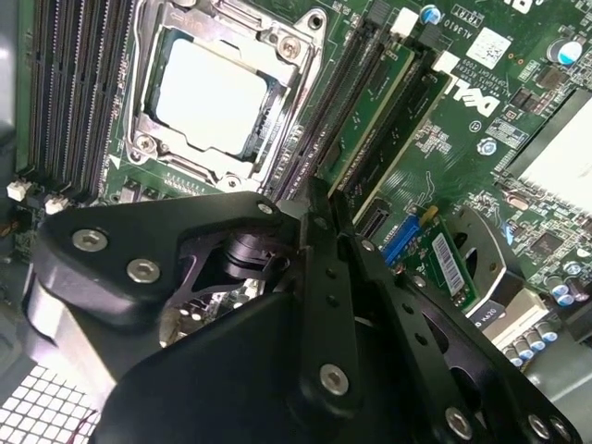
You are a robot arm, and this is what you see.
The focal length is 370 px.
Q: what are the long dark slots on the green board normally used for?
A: holding memory modules
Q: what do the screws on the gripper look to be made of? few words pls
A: silvery metal, probably steel
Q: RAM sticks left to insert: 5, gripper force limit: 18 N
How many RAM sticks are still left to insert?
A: There are 5 RAM sticks left to insert.
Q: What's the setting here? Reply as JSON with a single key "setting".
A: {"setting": "over an exposed computer motherboard"}
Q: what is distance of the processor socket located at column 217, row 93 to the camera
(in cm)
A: about 15.9 centimeters
